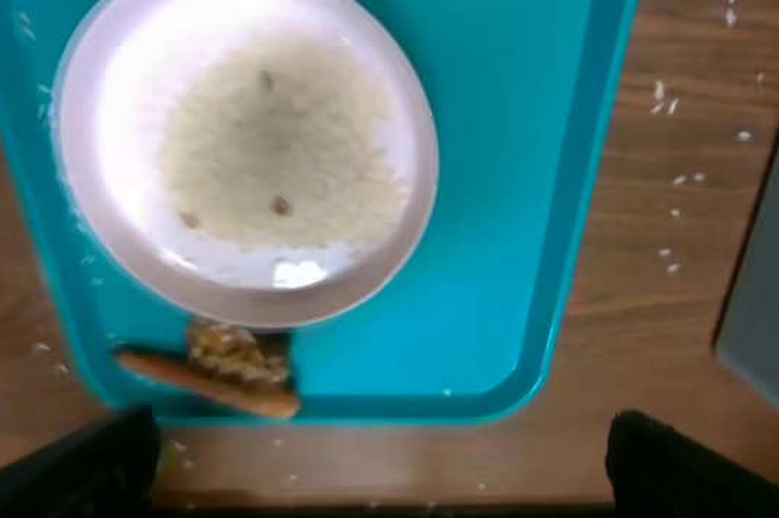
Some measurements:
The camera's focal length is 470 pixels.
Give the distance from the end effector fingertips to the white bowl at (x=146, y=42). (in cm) 21.7 centimeters
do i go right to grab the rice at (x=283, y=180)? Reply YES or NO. NO
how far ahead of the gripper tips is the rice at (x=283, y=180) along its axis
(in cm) 17.2 centimeters
